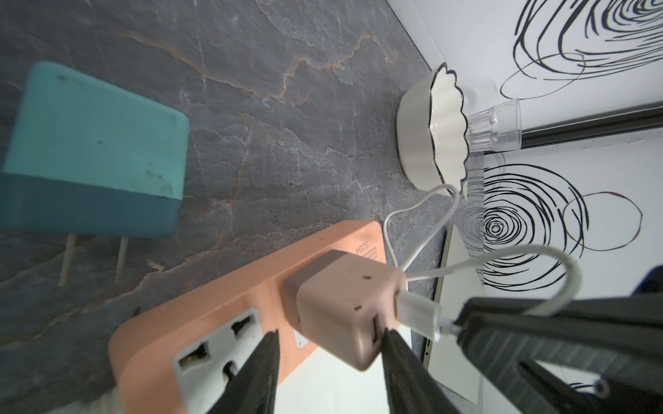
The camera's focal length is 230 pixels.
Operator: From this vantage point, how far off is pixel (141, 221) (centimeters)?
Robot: I'd estimate 7.8 centimeters.
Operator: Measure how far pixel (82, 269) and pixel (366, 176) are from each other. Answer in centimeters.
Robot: Roughly 19.3 centimeters in a straight line.
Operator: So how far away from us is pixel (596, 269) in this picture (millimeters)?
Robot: That's 506 millimeters.
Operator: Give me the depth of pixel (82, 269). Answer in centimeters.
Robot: Pixel (82, 269) sits about 8.6 centimeters away.
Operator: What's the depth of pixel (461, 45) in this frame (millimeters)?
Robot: Close to 362 millimeters.
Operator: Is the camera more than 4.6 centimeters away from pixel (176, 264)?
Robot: yes
